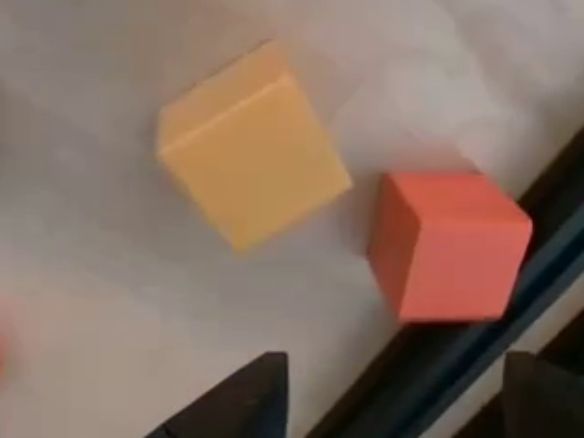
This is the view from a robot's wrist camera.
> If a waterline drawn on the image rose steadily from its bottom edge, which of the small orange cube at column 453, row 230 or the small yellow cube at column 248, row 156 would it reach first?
The small orange cube.
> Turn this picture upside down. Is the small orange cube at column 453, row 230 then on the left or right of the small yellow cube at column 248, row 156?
Left.
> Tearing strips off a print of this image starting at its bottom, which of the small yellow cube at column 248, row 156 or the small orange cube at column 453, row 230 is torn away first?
The small orange cube.
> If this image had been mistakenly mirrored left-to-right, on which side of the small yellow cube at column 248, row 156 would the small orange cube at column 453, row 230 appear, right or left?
Left.
